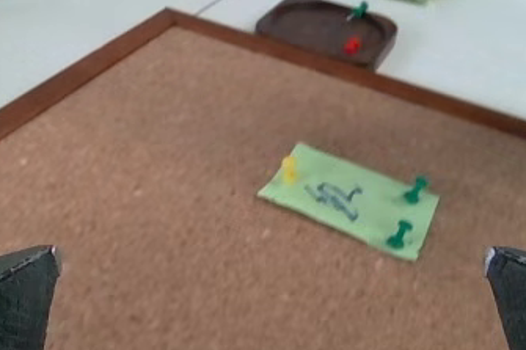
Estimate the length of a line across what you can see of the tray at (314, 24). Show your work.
Physical size ~ 8.8 cm
Opposite edges: (271, 11), (391, 47)
Size in the image = sqrt((391 - 271)**2 + (47 - 11)**2) = 125 px
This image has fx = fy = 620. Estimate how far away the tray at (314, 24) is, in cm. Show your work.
Distance = focal length * physical size / size in the image = 620 * 8.8 / 125 = 43.6 cm
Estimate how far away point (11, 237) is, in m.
0.256
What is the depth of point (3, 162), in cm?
29.4
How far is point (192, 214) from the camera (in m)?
0.276
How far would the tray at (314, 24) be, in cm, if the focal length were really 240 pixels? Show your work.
Distance = focal length * physical size / size in the image = 240 * 8.8 / 125 = 16.9 cm
